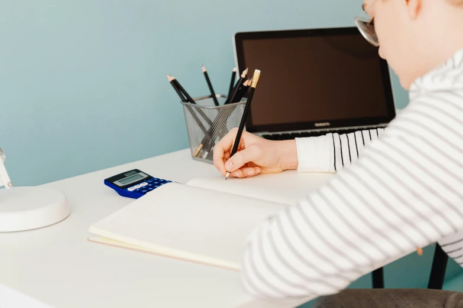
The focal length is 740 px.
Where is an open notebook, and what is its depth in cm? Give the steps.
Pixel: (202, 216)
Edge pixels: (90, 241), (328, 177)
Span in pixels = √((328 − 90)² + (241 − 177)²) = 246 px
Real span ≈ 32.3 cm
Distance from the camera = focal length × real span ÷ span in pixels = 740 × 32.3 ÷ 246 = 97.2 cm
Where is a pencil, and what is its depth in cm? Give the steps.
Pixel: (244, 114)
Edge pixels: (225, 179), (258, 69)
Span in pixels = √((258 − 225)² + (179 − 69)²) = 115 px
Real span ≈ 18.1 cm
Distance from the camera = focal length × real span ÷ span in pixels = 740 × 18.1 ÷ 115 = 116.5 cm
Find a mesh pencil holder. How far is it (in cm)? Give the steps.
Pixel: (210, 124)
Edge pixels: (191, 156), (226, 97)
Span in pixels = √((226 − 191)² + (156 − 97)²) = 69 px
Real span ≈ 11.8 cm
Distance from the camera = focal length × real span ÷ span in pixels = 740 × 11.8 ÷ 69 = 126.6 cm
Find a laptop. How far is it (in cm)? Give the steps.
Pixel: (315, 82)
Edge pixels: (238, 69), (392, 94)
Span in pixels = √((392 − 238)² + (94 − 69)²) = 156 px
Real span ≈ 29.8 cm
Distance from the camera = focal length × real span ÷ span in pixels = 740 × 29.8 ÷ 156 = 141.4 cm
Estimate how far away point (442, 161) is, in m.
0.808
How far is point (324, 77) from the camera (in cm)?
143.4
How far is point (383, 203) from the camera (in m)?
0.808
